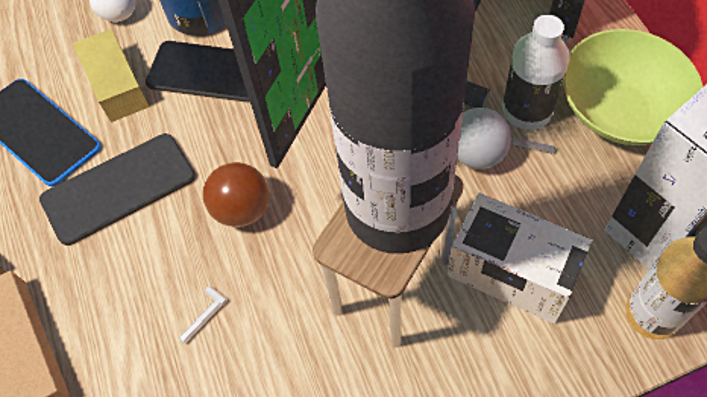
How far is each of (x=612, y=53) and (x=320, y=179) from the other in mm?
376

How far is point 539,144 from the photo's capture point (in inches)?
31.21

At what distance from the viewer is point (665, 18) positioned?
1097 mm

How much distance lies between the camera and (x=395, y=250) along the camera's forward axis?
1.891 feet

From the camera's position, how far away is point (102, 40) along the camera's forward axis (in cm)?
85.9

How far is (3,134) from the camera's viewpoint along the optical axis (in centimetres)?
84.0

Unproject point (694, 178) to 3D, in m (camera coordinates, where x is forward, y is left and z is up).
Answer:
(0.580, -0.287, 0.018)

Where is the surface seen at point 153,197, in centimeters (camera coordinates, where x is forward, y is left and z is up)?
(79.0, 20.8, 0.1)

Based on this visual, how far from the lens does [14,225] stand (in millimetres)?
794

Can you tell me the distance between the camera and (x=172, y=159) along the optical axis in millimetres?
812

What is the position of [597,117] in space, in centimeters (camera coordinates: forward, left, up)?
(81.1, -28.3, 9.5)

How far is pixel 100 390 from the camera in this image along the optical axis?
2.305 feet

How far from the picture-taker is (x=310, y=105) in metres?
0.71
